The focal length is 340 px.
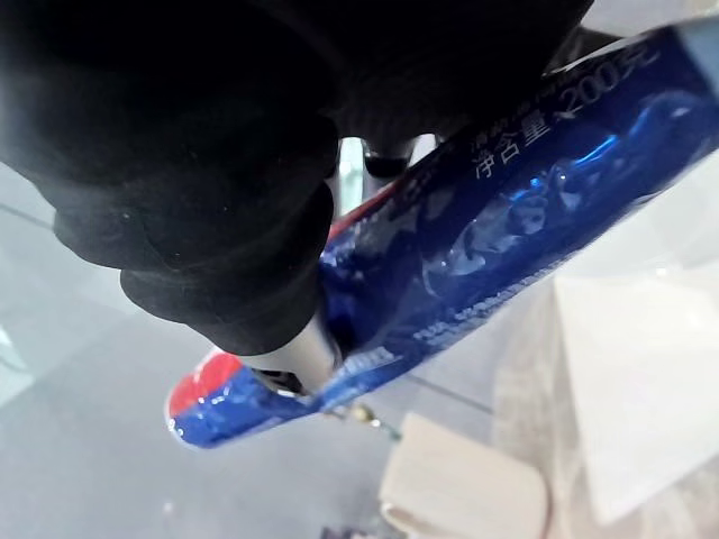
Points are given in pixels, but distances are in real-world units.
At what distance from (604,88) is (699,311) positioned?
0.36m

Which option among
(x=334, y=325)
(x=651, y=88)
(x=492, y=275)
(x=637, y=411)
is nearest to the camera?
(x=651, y=88)

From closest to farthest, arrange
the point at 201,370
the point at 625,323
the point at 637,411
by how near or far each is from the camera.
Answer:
the point at 201,370 < the point at 637,411 < the point at 625,323

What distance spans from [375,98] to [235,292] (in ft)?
0.15

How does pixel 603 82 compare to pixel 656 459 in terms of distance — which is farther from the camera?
pixel 656 459

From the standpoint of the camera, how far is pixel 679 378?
0.26m

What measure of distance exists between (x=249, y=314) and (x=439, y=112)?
61 mm

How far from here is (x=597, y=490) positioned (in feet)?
0.69

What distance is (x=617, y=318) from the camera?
342 millimetres

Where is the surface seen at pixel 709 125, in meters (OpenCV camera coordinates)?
(0.065, -0.029, 0.060)

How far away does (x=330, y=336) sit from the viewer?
9.2 centimetres

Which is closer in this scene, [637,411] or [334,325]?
[334,325]

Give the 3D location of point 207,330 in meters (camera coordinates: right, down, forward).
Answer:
(-0.029, 0.009, 0.068)

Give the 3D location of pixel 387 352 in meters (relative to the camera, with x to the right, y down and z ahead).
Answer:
(0.011, 0.020, 0.102)

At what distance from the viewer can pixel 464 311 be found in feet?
0.29

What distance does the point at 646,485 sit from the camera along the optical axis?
0.20 meters

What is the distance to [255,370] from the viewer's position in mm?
84

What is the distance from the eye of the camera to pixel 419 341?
98 mm

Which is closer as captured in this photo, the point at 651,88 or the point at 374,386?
the point at 651,88

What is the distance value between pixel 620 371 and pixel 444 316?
0.29m

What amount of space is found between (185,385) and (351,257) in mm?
92

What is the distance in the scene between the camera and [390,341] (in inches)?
3.91
